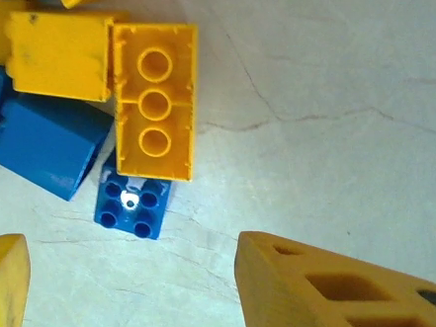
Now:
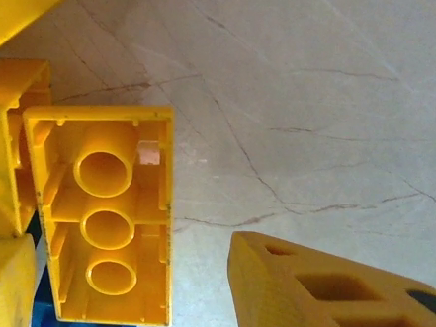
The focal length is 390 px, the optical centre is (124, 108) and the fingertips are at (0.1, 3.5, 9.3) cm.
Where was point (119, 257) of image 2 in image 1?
[160, 127]
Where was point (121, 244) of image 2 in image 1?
[162, 116]
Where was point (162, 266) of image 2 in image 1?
[187, 133]
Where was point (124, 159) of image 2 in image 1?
[167, 56]
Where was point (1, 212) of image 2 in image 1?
[96, 83]
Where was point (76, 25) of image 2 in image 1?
out of view
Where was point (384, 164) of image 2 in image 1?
[343, 84]
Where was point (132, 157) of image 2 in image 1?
[171, 56]
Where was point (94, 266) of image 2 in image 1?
[144, 133]
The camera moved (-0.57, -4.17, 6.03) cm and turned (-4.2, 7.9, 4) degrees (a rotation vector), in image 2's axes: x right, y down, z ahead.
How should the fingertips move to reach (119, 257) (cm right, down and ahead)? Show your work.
Match in image 1: (160, 127)
Lens distortion: small
Without the rotation = (160, 127) rotated by (4.2, -7.9, -4) degrees = (106, 98)
Shift in y = 98 - 257 = -159 px
Pixels from centre = 98 - 108 = -10 px
Depth = (focal length * move down - pixels from centre * move ahead) / shift = (390 * (-4.17) - (-10) * 6.03) / (-159) = (-1626.3 - (-60.3)) / (-159) = -1566 / (-159) = 9.8 cm
Right of the camera = (x - centre x) * depth / focal length = (119 - 124) * 9.8 / 390 = -0.1 cm
Down from the camera = (y - centre y) * depth / focal length = (257 - 108) * 9.8 / 390 = 3.7 cm
Offset = (right, down, depth) - fingertips = (-0.1, 3.7, 9.8) - (0.1, 3.5, 9.3) = (-0.2, 0.2, 0.5) cm
Between the fingers? yes
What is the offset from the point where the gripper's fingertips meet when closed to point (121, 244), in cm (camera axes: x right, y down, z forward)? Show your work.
Match in image 1: (162, 116)
Lens distortion: small
Without the rotation = (162, 116) rotated by (4.2, -7.9, -4) degrees = (108, 87)
Shift in y = 87 - 244 = -157 px
Pixels from centre = 87 - 108 = -21 px
Depth = (focal length * move down - pixels from centre * move ahead) / shift = (390 * (-4.17) - (-21) * 6.03) / (-157) = (-1626.3 - (-126.63)) / (-157) = -1499.67 / (-157) = 9.6 cm
Right of the camera = (x - centre x) * depth / focal length = (121 - 124) * 9.6 / 390 = -0.1 cm
Down from the camera = (y - centre y) * depth / focal length = (244 - 108) * 9.6 / 390 = 3.3 cm
Offset = (right, down, depth) - fingertips = (-0.1, 3.3, 9.6) - (0.1, 3.5, 9.3) = (-0.2, -0.2, 0.3) cm
Between the fingers? yes
